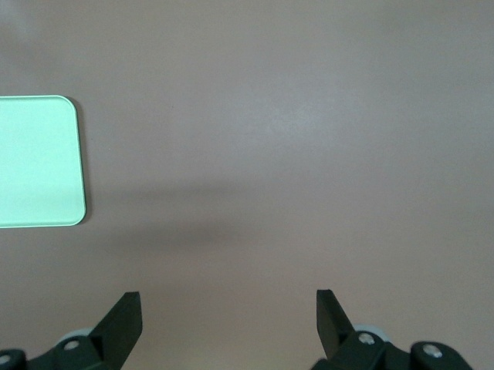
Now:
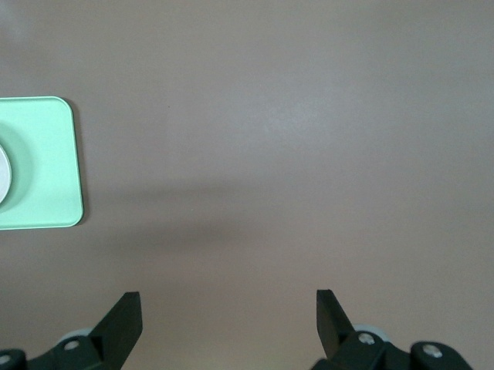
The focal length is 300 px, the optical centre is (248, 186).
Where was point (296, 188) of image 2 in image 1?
[298, 189]
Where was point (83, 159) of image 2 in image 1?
[86, 159]
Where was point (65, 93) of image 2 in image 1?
[70, 92]
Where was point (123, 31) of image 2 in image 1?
[129, 31]
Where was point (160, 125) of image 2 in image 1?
[164, 125]
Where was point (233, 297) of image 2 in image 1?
[234, 298]
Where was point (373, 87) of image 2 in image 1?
[376, 90]
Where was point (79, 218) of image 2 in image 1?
[82, 217]
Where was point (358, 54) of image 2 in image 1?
[361, 57]
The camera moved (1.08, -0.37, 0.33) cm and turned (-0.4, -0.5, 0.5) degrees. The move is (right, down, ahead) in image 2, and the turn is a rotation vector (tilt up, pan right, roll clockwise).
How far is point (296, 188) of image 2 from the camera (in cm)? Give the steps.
Match in image 1: (298, 189)
Lens distortion: small
Corrected for the turn = (298, 189) rotated by (0.4, 0.5, -0.5) degrees = (301, 186)
Parallax in x = 301 - 296 = 5 px, too small to triangulate
Depth ≈ 62.9 cm
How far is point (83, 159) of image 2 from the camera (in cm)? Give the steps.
Match in image 1: (86, 159)
Lens distortion: small
Corrected for the turn = (86, 159) rotated by (0.4, 0.5, -0.5) degrees = (89, 158)
Parallax in x = 89 - 83 = 6 px, too small to triangulate
Depth ≈ 61.1 cm
